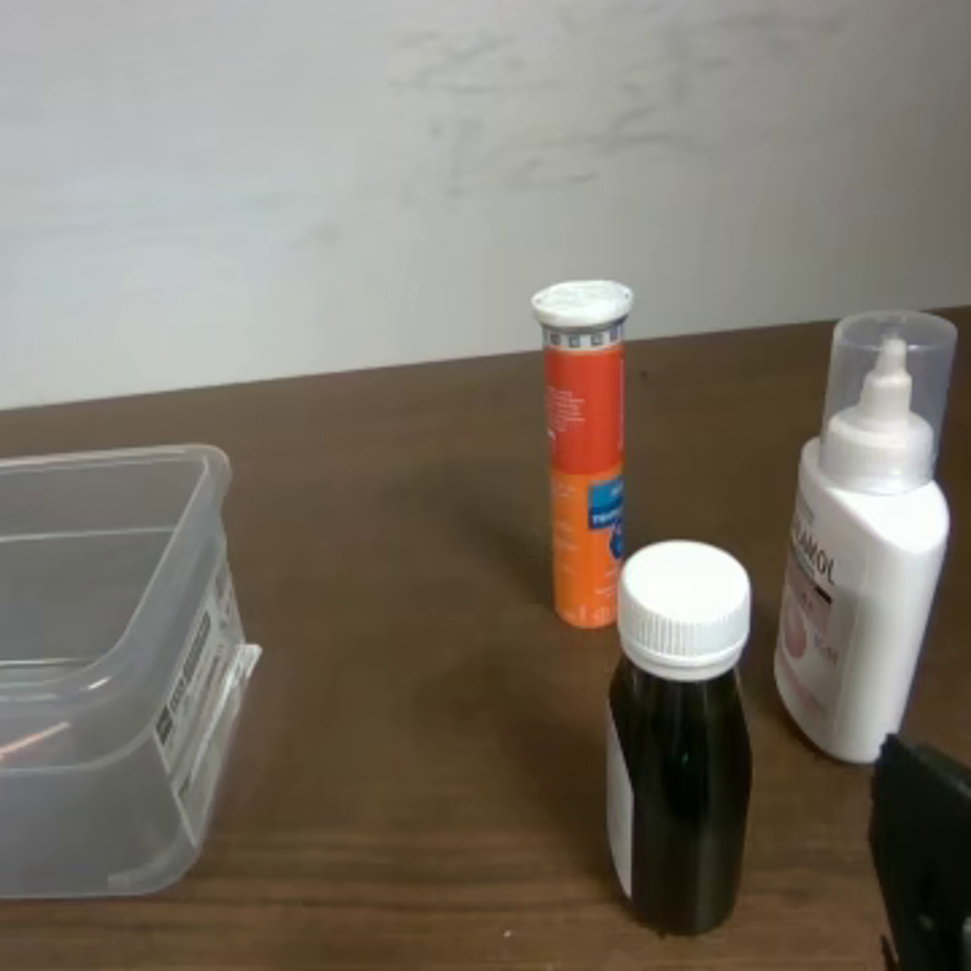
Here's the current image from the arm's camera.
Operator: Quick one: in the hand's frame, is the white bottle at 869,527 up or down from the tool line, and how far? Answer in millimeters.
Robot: down by 40 millimeters
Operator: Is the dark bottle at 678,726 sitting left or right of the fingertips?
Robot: right
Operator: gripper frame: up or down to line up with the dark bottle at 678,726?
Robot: down
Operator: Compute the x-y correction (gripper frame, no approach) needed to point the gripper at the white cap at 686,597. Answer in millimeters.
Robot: right by 70 millimeters; down by 37 millimeters
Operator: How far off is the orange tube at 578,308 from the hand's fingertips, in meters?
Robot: around 0.230 meters
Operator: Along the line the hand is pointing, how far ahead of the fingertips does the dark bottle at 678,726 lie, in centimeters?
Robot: around 9.6 centimeters
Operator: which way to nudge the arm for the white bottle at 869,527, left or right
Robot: right
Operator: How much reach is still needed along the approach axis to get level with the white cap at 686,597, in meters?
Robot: around 0.101 meters
